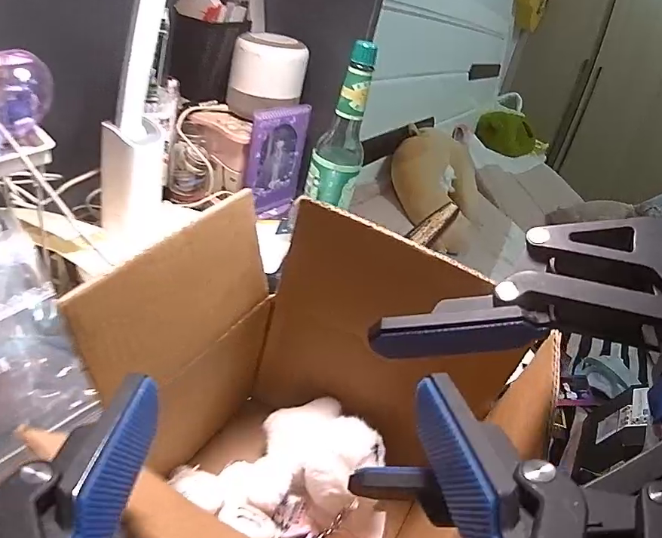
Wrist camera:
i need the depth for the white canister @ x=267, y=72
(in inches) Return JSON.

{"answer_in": 19.2}

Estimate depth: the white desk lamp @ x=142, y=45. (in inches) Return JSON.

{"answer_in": 13.1}

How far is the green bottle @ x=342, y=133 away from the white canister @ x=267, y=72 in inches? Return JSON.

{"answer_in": 5.4}

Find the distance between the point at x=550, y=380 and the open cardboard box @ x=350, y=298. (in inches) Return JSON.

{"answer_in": 4.9}

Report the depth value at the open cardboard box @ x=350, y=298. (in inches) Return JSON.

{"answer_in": 10.5}

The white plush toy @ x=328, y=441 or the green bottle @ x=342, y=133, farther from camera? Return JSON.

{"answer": "green bottle"}

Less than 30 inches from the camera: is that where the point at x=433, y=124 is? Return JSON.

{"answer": false}

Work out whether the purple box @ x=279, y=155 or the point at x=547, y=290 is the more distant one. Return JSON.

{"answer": "purple box @ x=279, y=155"}

